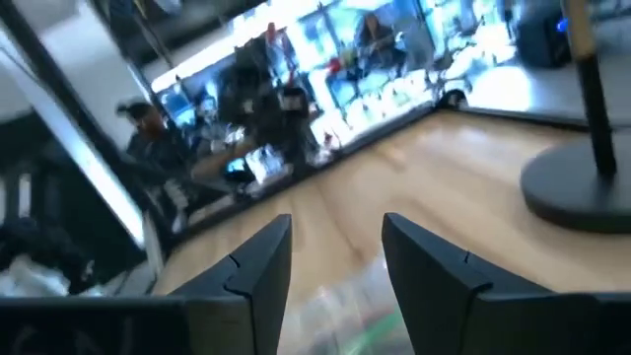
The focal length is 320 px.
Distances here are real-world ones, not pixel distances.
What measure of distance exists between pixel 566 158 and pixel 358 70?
12.497 feet

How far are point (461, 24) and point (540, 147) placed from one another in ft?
13.036

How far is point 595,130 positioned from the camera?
30.0 centimetres

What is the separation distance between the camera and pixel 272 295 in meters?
0.074

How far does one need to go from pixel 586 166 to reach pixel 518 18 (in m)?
3.644

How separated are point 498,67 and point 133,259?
3.982 m

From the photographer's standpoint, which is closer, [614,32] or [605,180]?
[605,180]

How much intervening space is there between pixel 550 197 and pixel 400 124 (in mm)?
501

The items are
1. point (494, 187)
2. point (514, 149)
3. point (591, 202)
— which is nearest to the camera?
point (591, 202)

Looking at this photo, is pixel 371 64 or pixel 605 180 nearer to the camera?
pixel 605 180

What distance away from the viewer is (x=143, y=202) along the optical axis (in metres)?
0.721

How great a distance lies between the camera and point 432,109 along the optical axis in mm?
790

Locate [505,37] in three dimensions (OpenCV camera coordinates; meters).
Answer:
(2.120, -1.546, 3.533)

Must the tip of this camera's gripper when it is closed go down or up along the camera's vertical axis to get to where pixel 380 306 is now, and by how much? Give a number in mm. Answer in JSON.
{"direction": "down", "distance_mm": 112}

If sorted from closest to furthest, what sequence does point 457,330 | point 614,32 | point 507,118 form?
point 457,330 < point 507,118 < point 614,32

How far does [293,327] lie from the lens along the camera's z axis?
1.150ft

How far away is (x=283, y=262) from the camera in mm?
87

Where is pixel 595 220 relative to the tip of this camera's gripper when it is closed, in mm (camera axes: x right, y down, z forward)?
(237, 20, 170)

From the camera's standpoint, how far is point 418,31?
3.812 metres

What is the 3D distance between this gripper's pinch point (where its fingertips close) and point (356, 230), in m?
0.369

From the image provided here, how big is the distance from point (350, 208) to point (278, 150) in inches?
11.92

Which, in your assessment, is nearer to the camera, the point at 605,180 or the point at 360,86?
the point at 605,180

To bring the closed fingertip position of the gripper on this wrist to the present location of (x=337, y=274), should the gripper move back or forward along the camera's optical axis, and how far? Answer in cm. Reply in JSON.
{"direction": "forward", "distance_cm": 28.9}

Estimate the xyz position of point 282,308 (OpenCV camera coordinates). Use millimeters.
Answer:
(-9, 36, 88)

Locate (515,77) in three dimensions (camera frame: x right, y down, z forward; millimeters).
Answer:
(2061, -1024, 3269)

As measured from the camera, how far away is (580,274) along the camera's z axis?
26.0cm

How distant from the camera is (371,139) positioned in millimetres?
787
